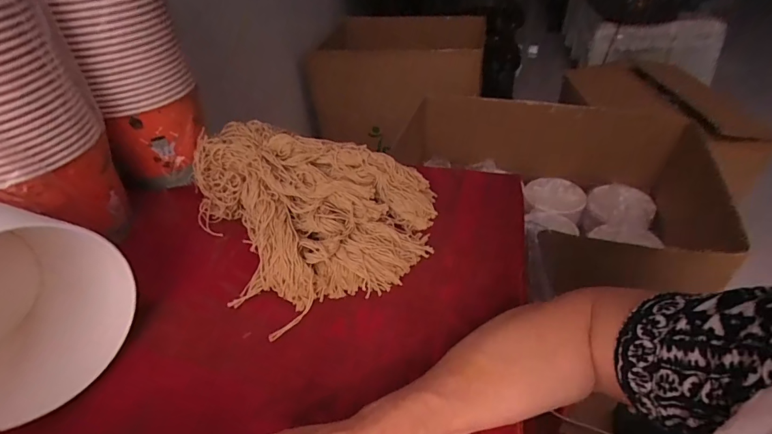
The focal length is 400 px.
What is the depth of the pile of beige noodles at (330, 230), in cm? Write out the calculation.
Endpoints: (198, 216), (436, 216)
Actual span ≈ 31.4 cm
Span in pixels = 436 - 198 = 238 px
Depth = focal length · actual span / span in pixels = 400 · 31.4 / 238 = 52.8 cm
